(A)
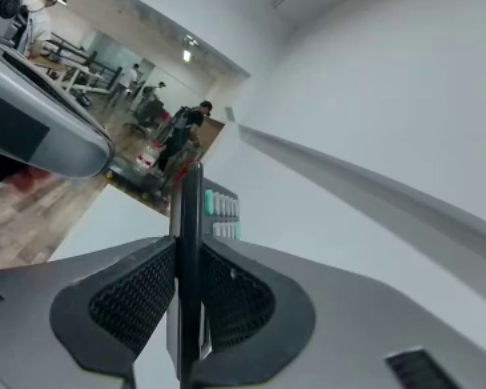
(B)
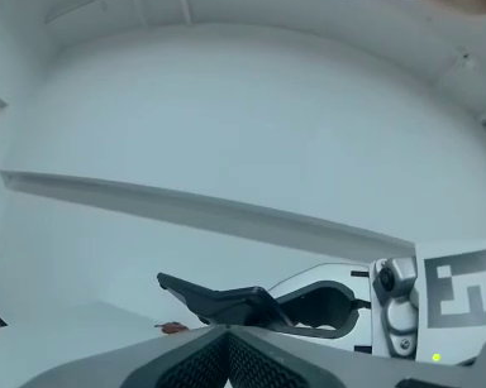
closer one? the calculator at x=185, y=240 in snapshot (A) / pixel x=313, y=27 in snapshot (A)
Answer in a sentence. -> When the calculator at x=185, y=240 in snapshot (A) and pixel x=313, y=27 in snapshot (A) are compared by distance to the camera, the closer is the calculator at x=185, y=240 in snapshot (A).
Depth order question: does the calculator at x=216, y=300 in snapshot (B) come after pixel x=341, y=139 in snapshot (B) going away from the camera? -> No.
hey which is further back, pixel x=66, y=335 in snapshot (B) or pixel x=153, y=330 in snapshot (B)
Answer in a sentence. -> Between pixel x=153, y=330 in snapshot (B) and pixel x=66, y=335 in snapshot (B), the one that lies farther from the camera is pixel x=153, y=330 in snapshot (B).
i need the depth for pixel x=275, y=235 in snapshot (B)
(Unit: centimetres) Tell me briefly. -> The depth of pixel x=275, y=235 in snapshot (B) is 78.1 cm.
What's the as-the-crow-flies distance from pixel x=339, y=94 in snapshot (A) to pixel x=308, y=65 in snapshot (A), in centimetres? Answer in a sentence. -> A straight line from pixel x=339, y=94 in snapshot (A) to pixel x=308, y=65 in snapshot (A) would be 58.6 cm long.
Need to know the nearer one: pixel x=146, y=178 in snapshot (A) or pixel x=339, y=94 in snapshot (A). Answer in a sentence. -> Of the two, pixel x=146, y=178 in snapshot (A) and pixel x=339, y=94 in snapshot (A), the one nearest the camera is pixel x=339, y=94 in snapshot (A).
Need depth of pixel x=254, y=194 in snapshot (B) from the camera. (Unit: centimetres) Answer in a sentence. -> Relative to the camera, pixel x=254, y=194 in snapshot (B) sits at a depth of 70.8 cm.
